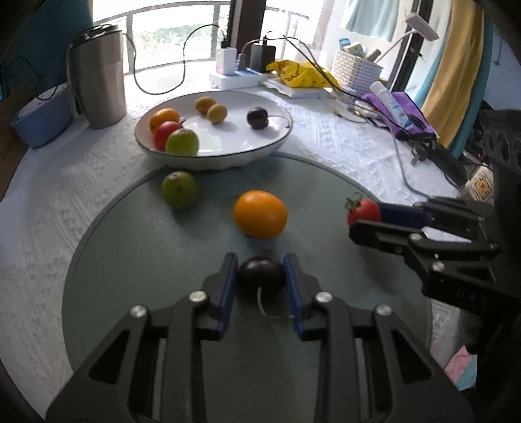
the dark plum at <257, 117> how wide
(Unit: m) About 0.025 m, judging by the image.
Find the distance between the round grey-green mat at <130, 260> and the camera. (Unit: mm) The depth is 118 mm.
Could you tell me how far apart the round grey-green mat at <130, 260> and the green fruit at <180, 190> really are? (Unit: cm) I get 6.4 cm.
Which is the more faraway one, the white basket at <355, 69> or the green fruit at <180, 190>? The white basket is the more distant one.
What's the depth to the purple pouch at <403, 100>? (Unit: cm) It's 37.1 cm away.
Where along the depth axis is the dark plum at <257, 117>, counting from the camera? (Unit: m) The dark plum at <257, 117> sits about 0.213 m away.
